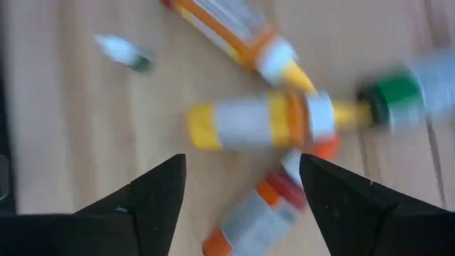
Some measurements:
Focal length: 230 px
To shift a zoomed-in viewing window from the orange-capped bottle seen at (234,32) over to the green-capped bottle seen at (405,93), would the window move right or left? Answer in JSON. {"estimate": "right"}
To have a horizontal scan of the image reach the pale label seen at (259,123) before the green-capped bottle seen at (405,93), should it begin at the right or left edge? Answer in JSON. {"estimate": "left"}
